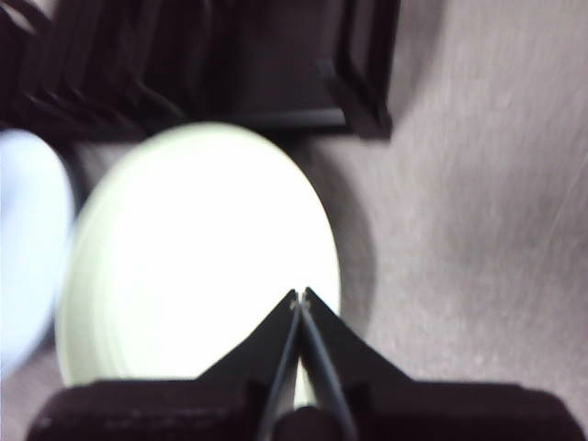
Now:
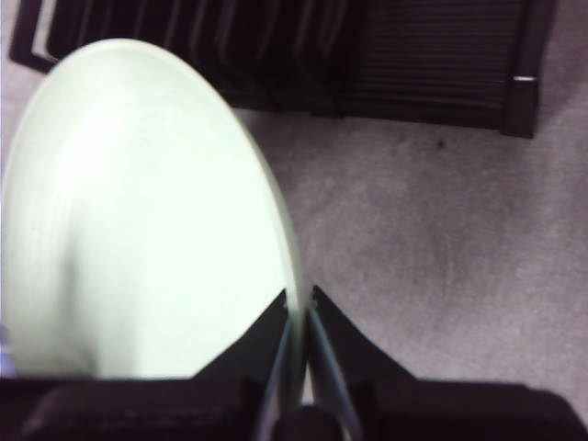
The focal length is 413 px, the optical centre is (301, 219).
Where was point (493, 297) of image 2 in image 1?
[368, 308]
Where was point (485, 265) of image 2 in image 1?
[357, 274]
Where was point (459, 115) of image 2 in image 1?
[317, 124]
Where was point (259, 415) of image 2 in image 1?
on the gripper
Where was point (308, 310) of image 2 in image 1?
on the gripper
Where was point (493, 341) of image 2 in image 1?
hidden
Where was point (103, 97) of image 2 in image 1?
out of view
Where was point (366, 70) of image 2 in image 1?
[235, 92]
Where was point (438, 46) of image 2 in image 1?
[298, 63]
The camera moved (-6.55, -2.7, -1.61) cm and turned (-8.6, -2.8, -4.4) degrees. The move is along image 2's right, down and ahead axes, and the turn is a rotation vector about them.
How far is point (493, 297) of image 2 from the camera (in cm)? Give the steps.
Same point in image 1: (368, 308)
Lens distortion: small
With the camera's turn undone = (368, 308) rotated by (8.6, 2.8, 4.4) degrees = (383, 251)
Parallax in x = 383 − 493 = -110 px
Pixels from centre = 383 − 301 = 82 px
Depth = (focal length × move right − pixels from centre × move ahead) ÷ parallax = (413 × (-6.55) − 82 × (-1.61)) ÷ (-110) = (-2705.15 − (-132.02)) ÷ (-110) = -2573.13 ÷ (-110) = 23.4 cm
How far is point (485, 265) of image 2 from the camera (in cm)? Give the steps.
Same point in image 1: (357, 274)
Lens distortion: small
With the camera's turn undone = (357, 274) rotated by (8.6, 2.8, 4.4) degrees = (375, 217)
Parallax in x = 375 − 485 = -110 px
Pixels from centre = 375 − 301 = 74 px
Depth = (focal length × move right − pixels from centre × move ahead) ÷ parallax = (413 × (-6.55) − 74 × (-1.61)) ÷ (-110) = (-2705.15 − (-119.14)) ÷ (-110) = -2586.01 ÷ (-110) = 23.5 cm
